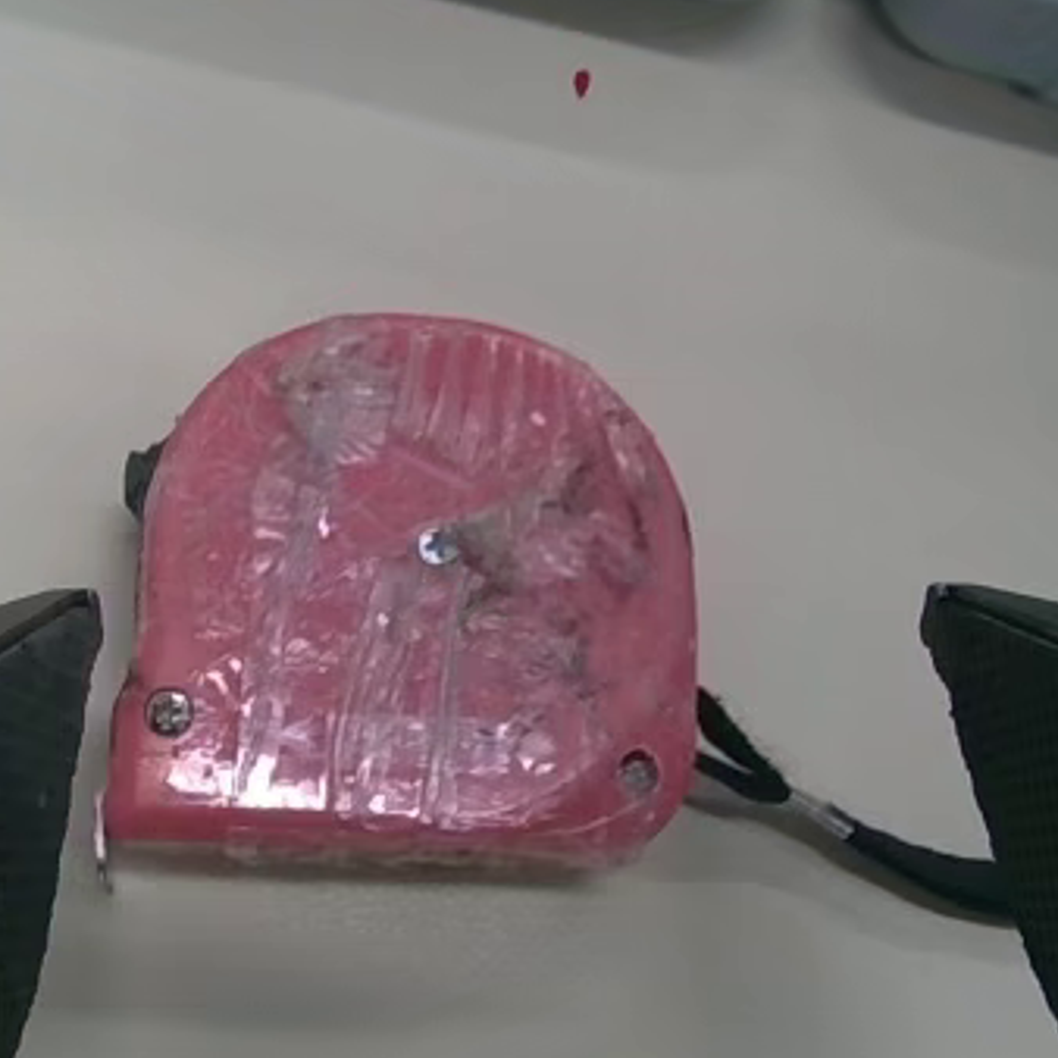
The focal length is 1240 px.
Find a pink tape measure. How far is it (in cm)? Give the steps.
Position in the image: (414, 602)
Opposite edges: (136, 594), (696, 594)
Span in the image = 696 - 136 = 560 px
Physical span ≈ 5.3 cm
Depth = focal length · physical span / span in the image = 1240 · 5.3 / 560 = 11.7 cm
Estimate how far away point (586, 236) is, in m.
0.154
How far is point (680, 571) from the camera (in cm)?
12.1
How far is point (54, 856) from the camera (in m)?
0.092
